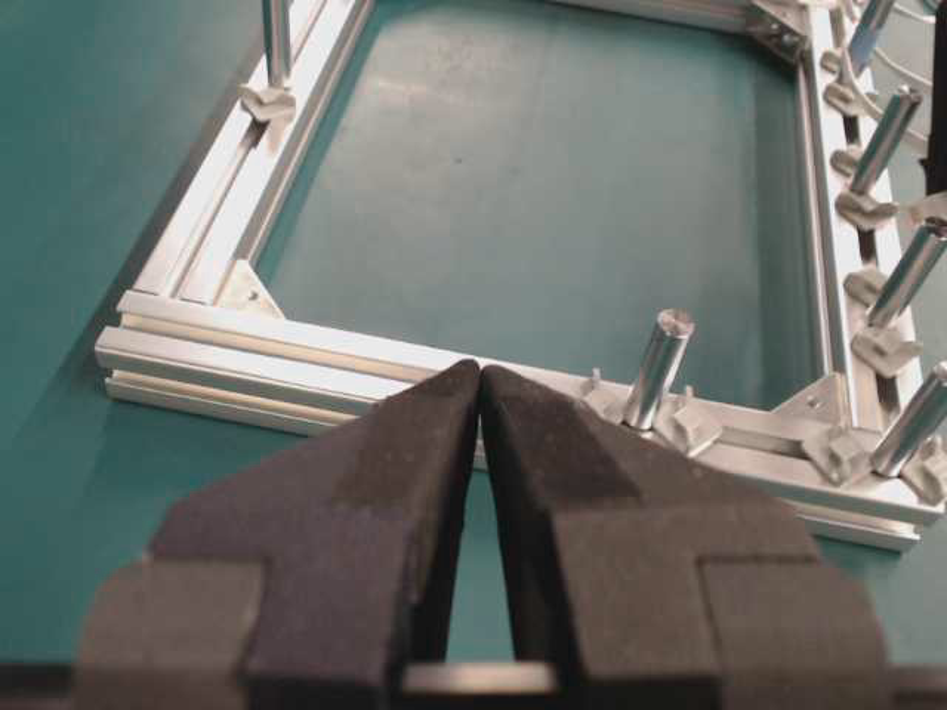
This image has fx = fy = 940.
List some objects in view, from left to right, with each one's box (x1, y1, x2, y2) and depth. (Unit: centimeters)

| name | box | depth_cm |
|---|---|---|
| aluminum profile frame | [96, 0, 944, 550] | 35.4 |
| silver metal rod | [262, 0, 293, 89] | 41.9 |
| metal clip | [579, 368, 624, 425] | 34.7 |
| silver metal rod | [624, 309, 694, 430] | 30.9 |
| metal clip | [654, 386, 724, 457] | 34.0 |
| metal clip | [802, 426, 872, 487] | 33.7 |
| metal clip | [830, 145, 863, 179] | 44.1 |
| metal clip | [836, 191, 898, 231] | 41.8 |
| metal clip | [843, 266, 888, 308] | 39.2 |
| silver metal rod | [849, 86, 923, 195] | 39.2 |
| metal clip | [852, 327, 922, 379] | 36.8 |
| silver metal rod | [869, 217, 947, 328] | 34.3 |
| silver metal rod | [872, 361, 947, 478] | 31.1 |
| metal clip | [901, 436, 947, 506] | 33.7 |

